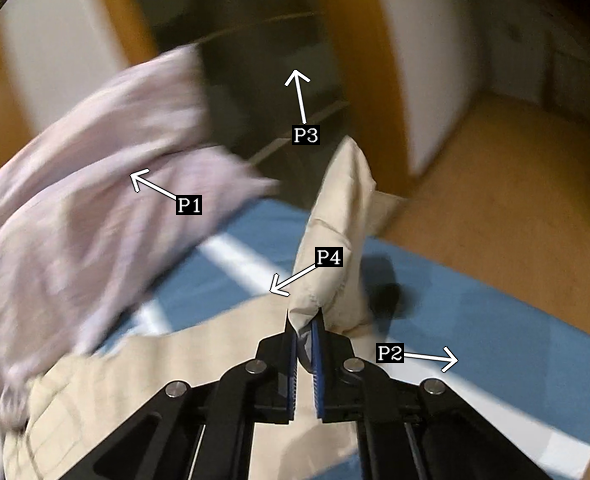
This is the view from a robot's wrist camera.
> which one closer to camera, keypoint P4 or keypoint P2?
keypoint P2
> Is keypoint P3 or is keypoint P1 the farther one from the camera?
keypoint P3
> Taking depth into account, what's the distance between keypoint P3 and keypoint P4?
105.2 cm
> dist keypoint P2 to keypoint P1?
36.1 cm
